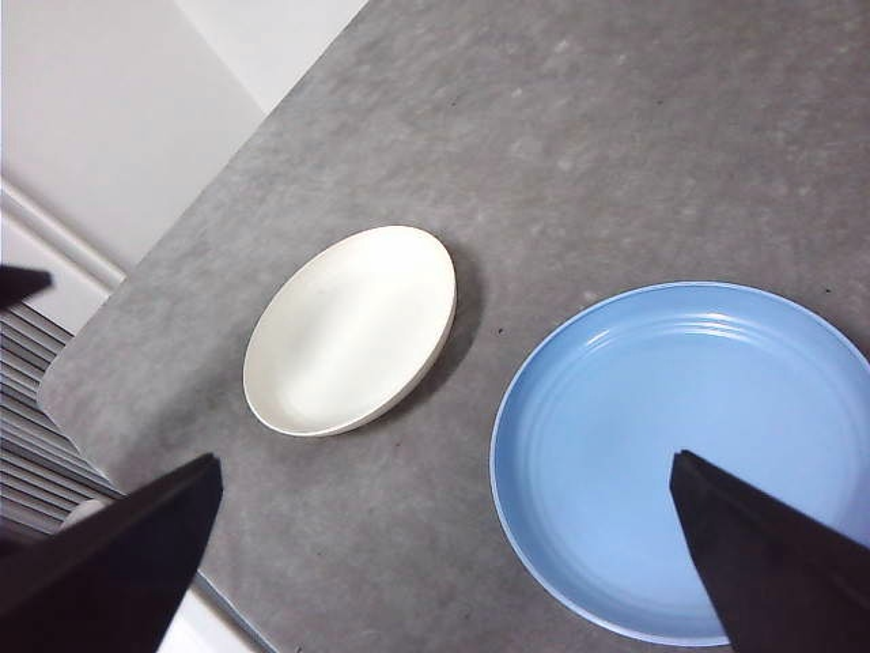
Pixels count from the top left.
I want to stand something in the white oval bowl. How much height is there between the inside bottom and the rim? ~1 inch
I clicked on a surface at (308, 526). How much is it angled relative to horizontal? ~0°
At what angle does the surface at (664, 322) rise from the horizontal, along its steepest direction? ~31°
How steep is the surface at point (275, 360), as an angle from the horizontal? ~36°
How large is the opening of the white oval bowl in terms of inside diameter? ~7 inches
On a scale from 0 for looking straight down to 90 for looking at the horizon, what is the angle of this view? ~45°
